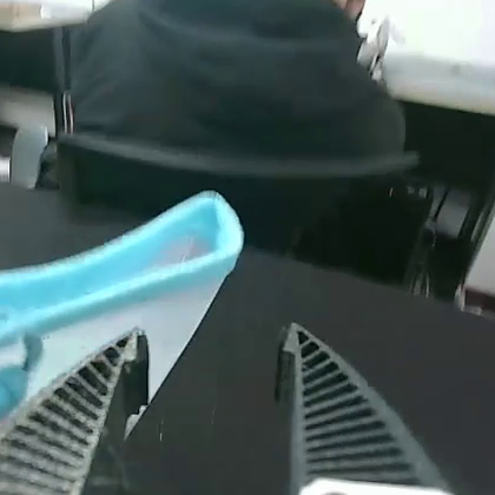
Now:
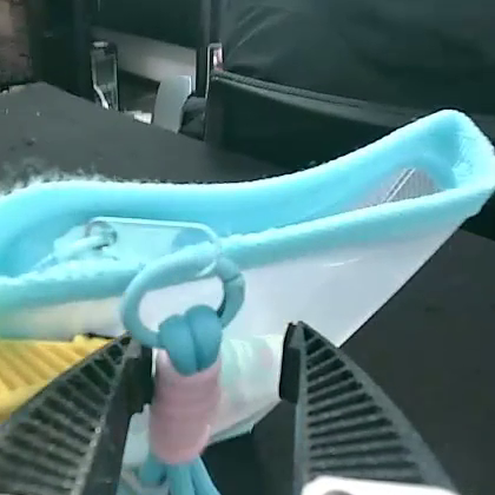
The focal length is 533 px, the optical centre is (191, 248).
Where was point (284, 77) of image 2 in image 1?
[129, 133]
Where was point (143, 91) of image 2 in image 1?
[0, 136]
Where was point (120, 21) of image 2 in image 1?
out of view
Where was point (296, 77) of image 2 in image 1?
[139, 133]
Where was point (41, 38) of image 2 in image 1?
out of view
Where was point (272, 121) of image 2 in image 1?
[121, 174]
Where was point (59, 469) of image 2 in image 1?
on the gripper
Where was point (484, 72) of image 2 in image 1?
[294, 125]
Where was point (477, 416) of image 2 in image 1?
hidden
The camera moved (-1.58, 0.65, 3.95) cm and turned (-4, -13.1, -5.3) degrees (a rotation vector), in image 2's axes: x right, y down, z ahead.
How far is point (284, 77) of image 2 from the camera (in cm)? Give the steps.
Same point in image 1: (129, 133)
Lens distortion: small
With the camera's turn undone = (129, 133) rotated by (4, 13.1, 5.3) degrees = (264, 93)
Shift in x = 264 − 284 = -20 px
Pixels from centre = 264 − 191 = 73 px
Depth = (focal length × move right − pixels from centre × move ahead) ÷ shift = (533 × (-1.58) − 73 × 3.95) ÷ (-20) = (-842.14 − 288.35) ÷ (-20) = -1130.49 ÷ (-20) = 56.5 cm
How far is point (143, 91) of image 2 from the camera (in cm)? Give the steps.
Same point in image 1: (0, 136)
Lens distortion: small
With the camera's turn undone = (0, 136) rotated by (4, 13.1, 5.3) degrees = (139, 92)
Shift in x = 139 − 143 = -4 px, too small to triangulate
Depth by eye ≈ 220.2 cm
